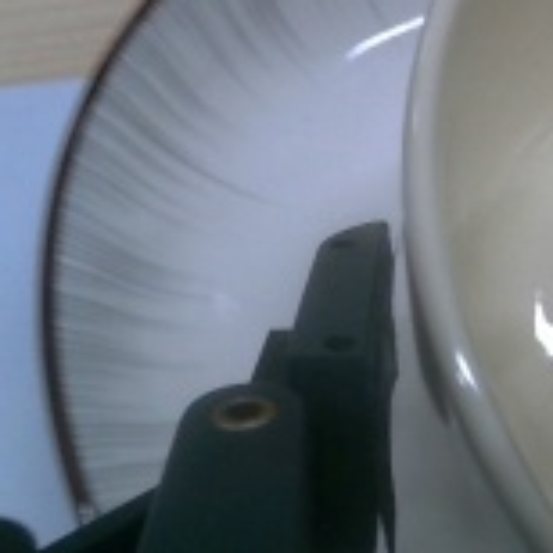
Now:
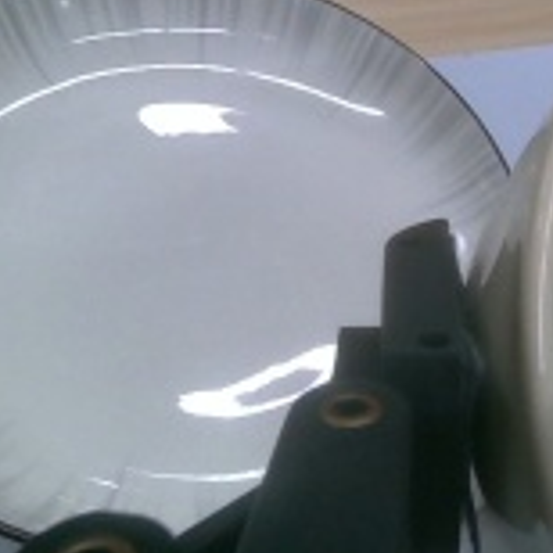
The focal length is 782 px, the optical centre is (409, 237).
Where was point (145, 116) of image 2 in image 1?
hidden
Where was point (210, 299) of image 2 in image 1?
out of view
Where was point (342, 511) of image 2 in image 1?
on the gripper
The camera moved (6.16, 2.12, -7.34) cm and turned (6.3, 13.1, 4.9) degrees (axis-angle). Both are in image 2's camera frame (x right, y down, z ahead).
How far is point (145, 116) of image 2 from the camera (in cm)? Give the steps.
In image 1: hidden, so can't triangulate
Depth by eye ≈ 23.5 cm
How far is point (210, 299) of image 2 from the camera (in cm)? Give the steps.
In image 1: out of view, so can't triangulate
Depth by eye ≈ 21.4 cm
